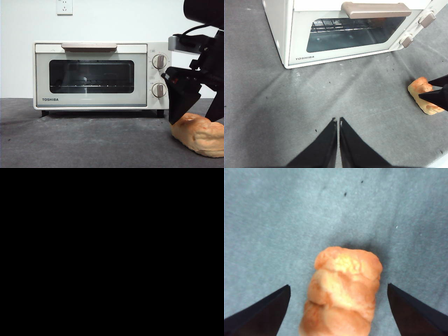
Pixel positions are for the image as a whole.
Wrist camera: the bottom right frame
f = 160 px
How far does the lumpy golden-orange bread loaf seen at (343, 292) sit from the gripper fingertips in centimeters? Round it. Right now, the lumpy golden-orange bread loaf seen at (343, 292) is 1 centimeter from the gripper tips.
